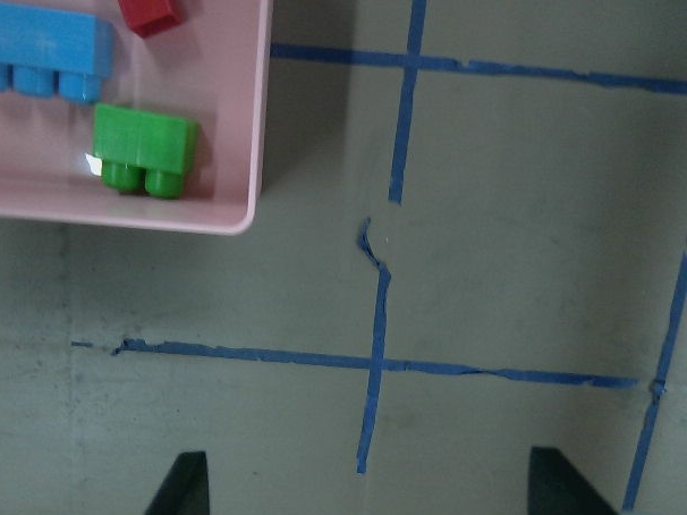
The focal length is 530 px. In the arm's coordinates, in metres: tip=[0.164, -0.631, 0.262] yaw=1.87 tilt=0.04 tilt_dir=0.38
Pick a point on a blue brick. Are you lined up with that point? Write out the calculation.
Blue brick: at (35, 50)
Spot straight below the gripper: (341, 295)
Offset right in the picture ≈ -0.200 m
Offset up in the picture ≈ 0.180 m
Picture right, in the arm's axes = (cos(yaw), sin(yaw)) = (cos(1.87), sin(1.87)) = (-0.295, 0.956)
Picture up, in the arm's axes = (-sin(yaw), cos(yaw)) = (-0.956, -0.295)
Move = offset right × picture right + offset up × picture up = -0.200 × (-0.295, 0.956) + 0.180 × (-0.956, -0.295) = (-0.113, -0.244) m
Target = tip + move = (0.164, -0.631) + (-0.113, -0.244) = (0.051, -0.875) m
Distance to move = √((-0.113)² + (-0.244)²) = 0.269 m
Lined up (within 0.02 m)? 0.269 ≥ 0.02, so no
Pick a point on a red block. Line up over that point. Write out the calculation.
Red block: at (144, 22)
Spot straight below the gripper: (341, 295)
Offset right in the picture ≈ -0.128 m
Offset up in the picture ≈ 0.198 m
Picture right, in the arm's axes = (cos(yaw), sin(yaw)) = (cos(1.87), sin(1.87)) = (-0.295, 0.956)
Picture up, in the arm's axes = (-sin(yaw), cos(yaw)) = (-0.956, -0.295)
Move = offset right × picture right + offset up × picture up = -0.128 × (-0.295, 0.956) + 0.198 × (-0.956, -0.295) = (-0.152, -0.181) m
Target = tip + move = (0.164, -0.631) + (-0.152, -0.181) = (0.012, -0.812) m
Distance to move = √((-0.152)² + (-0.181)²) = 0.236 m
Lined up to begin with (within 0.02 m)? 0.236 ≥ 0.02, so no
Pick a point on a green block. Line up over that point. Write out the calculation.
Green block: at (138, 144)
Spot straight below the gripper: (341, 295)
Offset right in the picture ≈ -0.138 m
Offset up in the picture ≈ 0.118 m
Picture right, in the arm's axes = (cos(yaw), sin(yaw)) = (cos(1.87), sin(1.87)) = (-0.295, 0.956)
Picture up, in the arm's axes = (-sin(yaw), cos(yaw)) = (-0.956, -0.295)
Move = offset right × picture right + offset up × picture up = -0.138 × (-0.295, 0.956) + 0.118 × (-0.956, -0.295) = (-0.072, -0.167) m
Target = tip + move = (0.164, -0.631) + (-0.072, -0.167) = (0.092, -0.798) m
Distance to move = √((-0.072)² + (-0.167)²) = 0.182 m
Lined up to begin with (within 0.02 m)? 0.182 ≥ 0.02, so no
